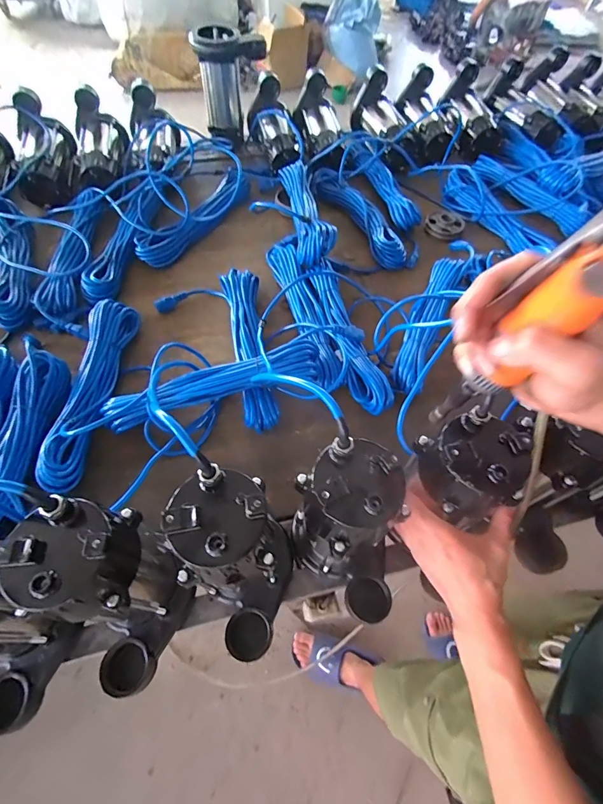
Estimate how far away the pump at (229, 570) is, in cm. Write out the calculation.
Edge pixels: (190, 477), (267, 650)
Physical size: about 19.4 cm
Size in the image = sqrt((267 - 190)^2 + (650 - 477)^2) = 189 px
Focal length: about 370 px
Depth = focal length * physical size / size in the image = 370 * 19.4 / 189 = 38.0 cm
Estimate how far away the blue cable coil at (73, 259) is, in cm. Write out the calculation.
Edge pixels: (88, 189), (54, 328)
Physical size: about 29.3 cm
Size in the image = sqrt((88 - 54)^2 + (328 - 189)^2) = 143 px
Depth = focal length * physical size / size in the image = 370 * 29.3 / 143 = 75.8 cm
